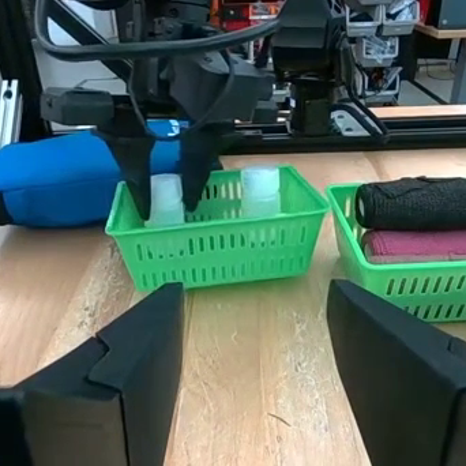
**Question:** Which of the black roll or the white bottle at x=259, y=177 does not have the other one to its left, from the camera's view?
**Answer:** the white bottle

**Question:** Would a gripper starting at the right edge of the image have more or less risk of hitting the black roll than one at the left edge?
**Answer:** more

